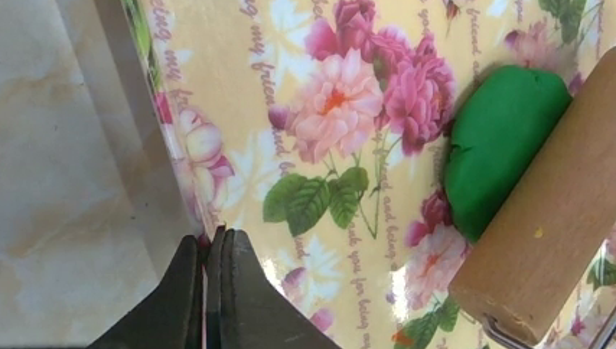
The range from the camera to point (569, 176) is 0.21 meters.
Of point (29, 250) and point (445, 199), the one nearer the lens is point (29, 250).
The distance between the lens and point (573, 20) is 0.24 meters.
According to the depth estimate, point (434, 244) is 0.22 meters from the camera.
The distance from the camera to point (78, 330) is 0.14 meters.
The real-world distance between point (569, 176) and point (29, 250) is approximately 0.16 meters.
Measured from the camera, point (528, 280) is 0.20 meters away.
